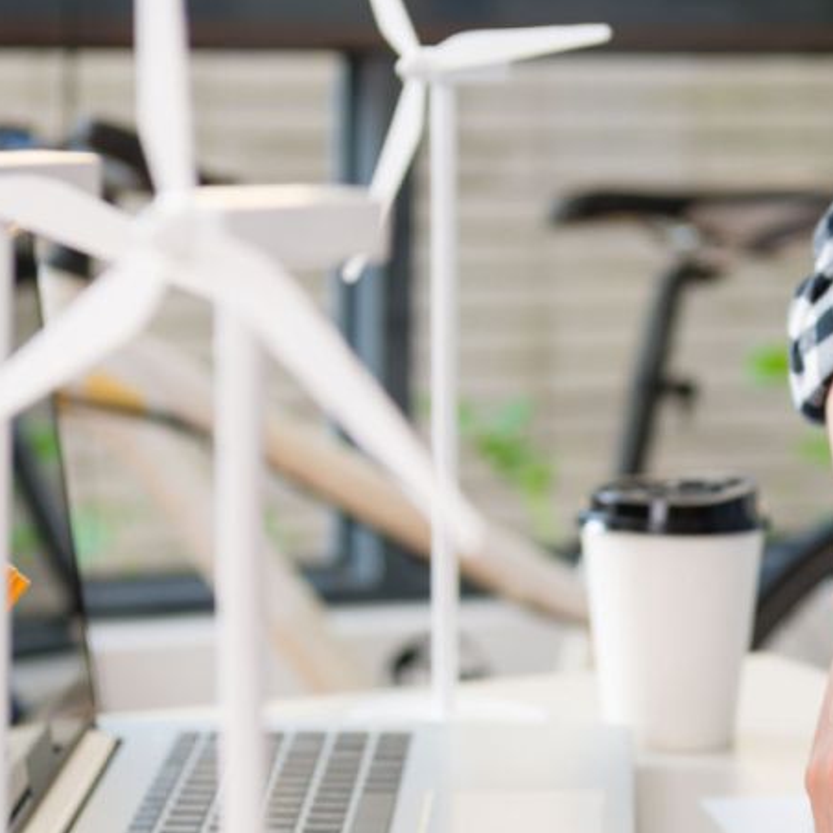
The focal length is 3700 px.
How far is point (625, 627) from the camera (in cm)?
160.3
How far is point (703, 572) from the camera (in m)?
1.60
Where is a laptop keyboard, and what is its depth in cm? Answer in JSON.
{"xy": [299, 817], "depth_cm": 138.5}
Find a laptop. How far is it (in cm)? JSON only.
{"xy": [325, 780], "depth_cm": 143.7}
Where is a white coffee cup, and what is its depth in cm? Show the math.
Pixel: (673, 605)
Opposite edges: (671, 750), (673, 481)
Span in the image = sqrt((673 - 671)^2 + (750 - 481)^2) = 269 px
True span: about 11.7 cm
Distance = focal length * true span / span in the image = 3700 * 11.7 / 269 = 160.9 cm
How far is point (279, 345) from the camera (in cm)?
87.7
